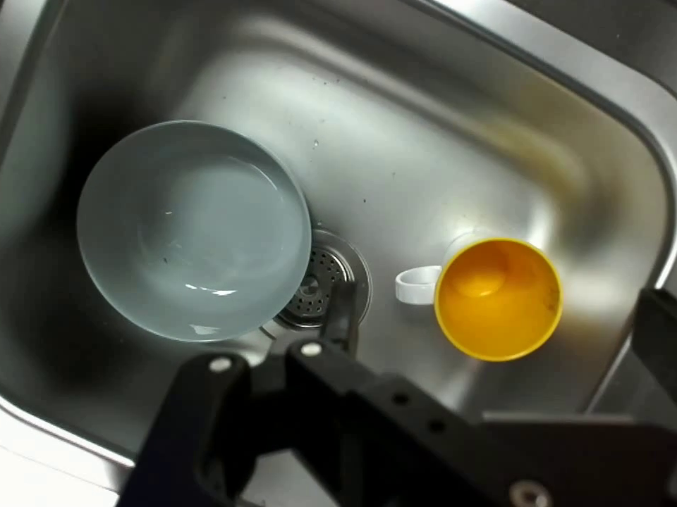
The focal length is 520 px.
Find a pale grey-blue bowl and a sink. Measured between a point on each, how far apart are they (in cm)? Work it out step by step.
Pale grey-blue bowl: at (194, 232), depth ≈ 47.0 cm
Sink: at (371, 162), depth ≈ 46.4 cm
Gap across the image ≈ 17.2 cm
Depth gap = 47.0 - 46.4 = 0.6 cm
Distance = √(gap across the image² + depth gap²) = √(17.2² + 0.6²) = 17.2 cm
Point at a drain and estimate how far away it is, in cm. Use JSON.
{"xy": [314, 285], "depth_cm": 48.8}
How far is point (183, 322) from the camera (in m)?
0.449
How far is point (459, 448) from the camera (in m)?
0.078
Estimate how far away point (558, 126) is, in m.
0.419
